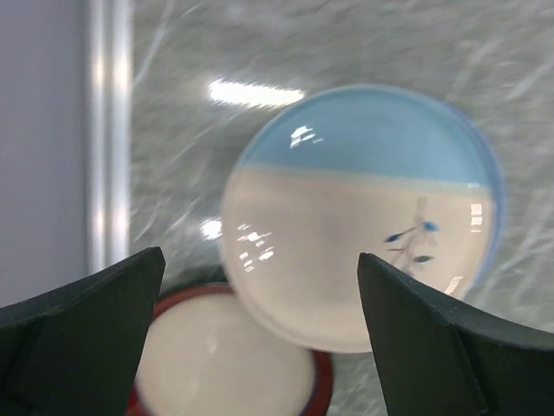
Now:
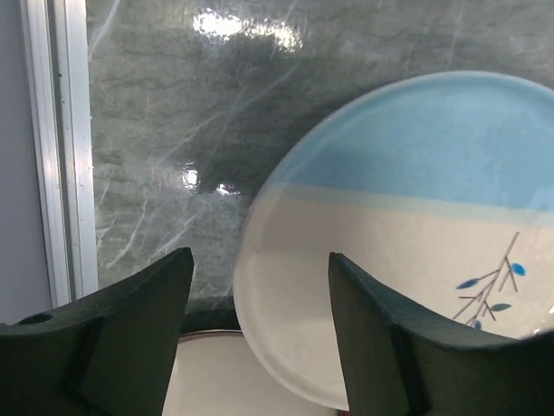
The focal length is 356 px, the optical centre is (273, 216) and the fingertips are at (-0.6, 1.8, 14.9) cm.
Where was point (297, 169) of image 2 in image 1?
[258, 153]
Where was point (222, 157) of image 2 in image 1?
[216, 155]
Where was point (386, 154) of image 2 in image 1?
[318, 141]
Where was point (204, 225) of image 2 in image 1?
[204, 206]
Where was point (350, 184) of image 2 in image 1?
[296, 161]
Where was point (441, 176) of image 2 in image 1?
[359, 155]
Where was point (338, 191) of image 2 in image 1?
[287, 167]
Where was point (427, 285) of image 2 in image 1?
[362, 238]
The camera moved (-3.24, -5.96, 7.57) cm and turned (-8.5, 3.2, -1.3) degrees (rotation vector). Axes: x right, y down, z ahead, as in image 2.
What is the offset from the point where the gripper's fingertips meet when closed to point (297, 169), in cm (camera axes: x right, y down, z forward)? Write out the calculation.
Same point in image 1: (258, 153)
Lens distortion: small
Without the rotation = (258, 153) rotated by (8.5, -3.2, 1.3) degrees = (239, 96)
Parallax in y = 96 − 169 = -73 px
Pixels from centre = 96 − 216 = -120 px
Depth = (focal length × move down − pixels from centre × move ahead) ÷ parallax = (356 × (-5.96) − (-120) × 7.57) ÷ (-73) = (-2121.76 − (-908.4)) ÷ (-73) = -1213.36 ÷ (-73) = 16.6 cm
Right of the camera = (x − centre x) × depth ÷ focal length = (297 − 273) × 16.6 ÷ 356 = 1.1 cm
Down from the camera = (y − centre y) × depth ÷ focal length = (169 − 216) × 16.6 ÷ 356 = -2.2 cm
Offset = (right, down, depth) − fingertips = (1.1, -2.2, 16.6) − (-0.6, 1.8, 14.9) = (1.7, -4.0, 1.7) cm
If I closed now, would that point be between the fingertips? no
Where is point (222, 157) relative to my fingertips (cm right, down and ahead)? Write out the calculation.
Same point in image 1: (216, 155)
Lens distortion: small
Without the rotation = (216, 155) rotated by (8.5, -3.2, 1.3) degrees = (195, 96)
Parallax in y = 96 − 157 = -61 px
Pixels from centre = 96 − 216 = -120 px
Depth = (focal length × move down − pixels from centre × move ahead) ÷ parallax = (356 × (-5.96) − (-120) × 7.57) ÷ (-61) = (-2121.76 − (-908.4)) ÷ (-61) = -1213.36 ÷ (-61) = 19.9 cm
Right of the camera = (x − centre x) × depth ÷ focal length = (222 − 273) × 19.9 ÷ 356 = -2.9 cm
Down from the camera = (y − centre y) × depth ÷ focal length = (157 − 216) × 19.9 ÷ 356 = -3.3 cm
Offset = (right, down, depth) − fingertips = (-2.9, -3.3, 19.9) − (-0.6, 1.8, 14.9) = (-2.3, -5.1, 5.0) cm
If I closed now, would that point be between the fingertips? no
